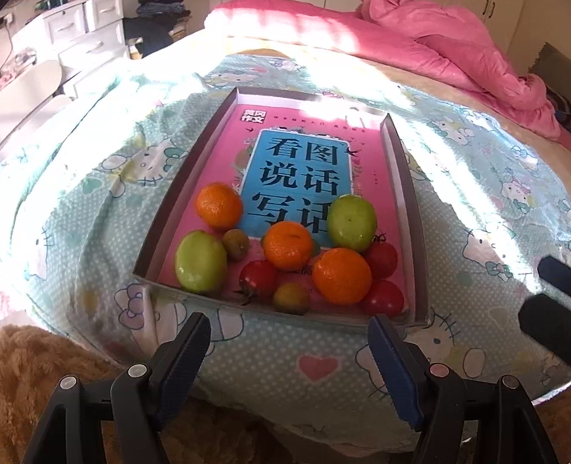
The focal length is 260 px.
What's the camera depth reading for the spot at (169, 37)? [cm]
117.0 centimeters
Is the spot at (213, 284) located more distant from the camera compared to the spot at (363, 139)?
no
So how far away from us is the spot at (359, 109) in this picture? [cm]
33.8 centimeters
How much more depth does the spot at (452, 191) have than the spot at (357, 314)? [cm]
11.3 centimeters
What's the depth of the spot at (72, 337) in this frame? [cm]
17.6 centimeters
